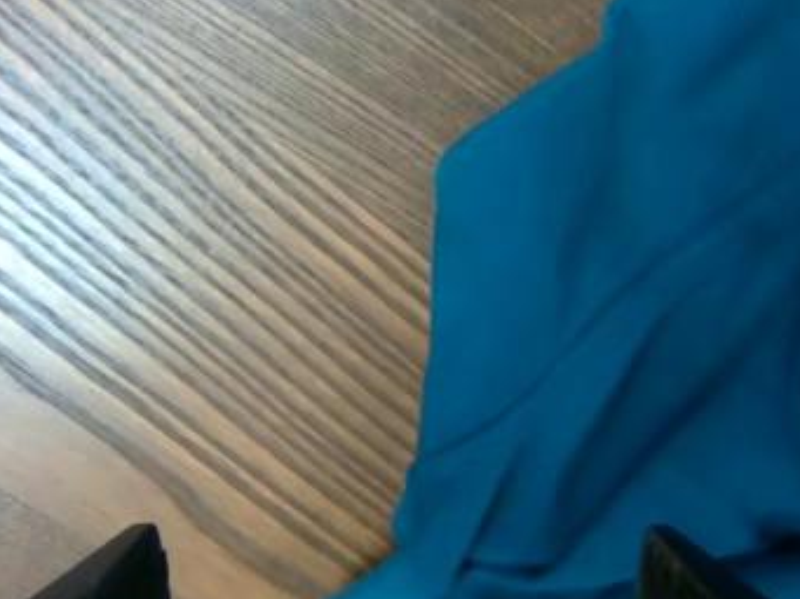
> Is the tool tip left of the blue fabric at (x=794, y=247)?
yes
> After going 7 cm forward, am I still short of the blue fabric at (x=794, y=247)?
yes
